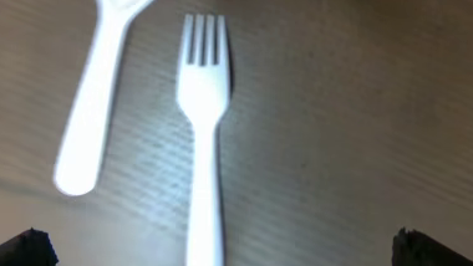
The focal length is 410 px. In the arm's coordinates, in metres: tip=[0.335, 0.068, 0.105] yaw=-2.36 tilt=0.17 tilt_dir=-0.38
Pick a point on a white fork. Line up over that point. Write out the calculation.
White fork: at (203, 78)
Going straight down, the gripper lands at: (233, 107)
Offset right in the image ≈ -0.014 m
Offset up in the image ≈ 0.017 m
Image right, in the arm's axes = (cos(yaw), sin(yaw)) = (cos(-2.36), sin(-2.36)) = (-0.710, -0.704)
Image up, in the arm's axes = (-sin(yaw), cos(yaw)) = (0.704, -0.710)
Move = offset right · image right + offset up · image up = -0.014 · (-0.710, -0.704) + 0.017 · (0.704, -0.710) = (0.022, -0.002) m
New position = tip + move = (0.335, 0.068) + (0.022, -0.002) = (0.357, 0.066) m
Distance to move = √(0.022² + (-0.002)²) = 0.022 m
Already lined up (within 0.02 m)? 0.022 ≥ 0.02, so no
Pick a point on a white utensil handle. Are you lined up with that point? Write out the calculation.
White utensil handle: at (206, 225)
Going straight down, the gripper lands at: (233, 107)
Offset right in the image ≈ -0.015 m
Offset up in the image ≈ -0.070 m
Image right, in the arm's axes = (cos(yaw), sin(yaw)) = (cos(-2.36), sin(-2.36)) = (-0.710, -0.704)
Image up, in the arm's axes = (-sin(yaw), cos(yaw)) = (0.704, -0.710)
Move = offset right · image right + offset up · image up = -0.015 · (-0.710, -0.704) + (-0.070) · (0.704, -0.710) = (-0.039, 0.060) m
New position = tip + move = (0.335, 0.068) + (-0.039, 0.060) = (0.296, 0.128) m
Distance to move = √((-0.039)² + 0.060²) = 0.072 m
Lined up (within 0.02 m)? 0.072 ≥ 0.02, so no
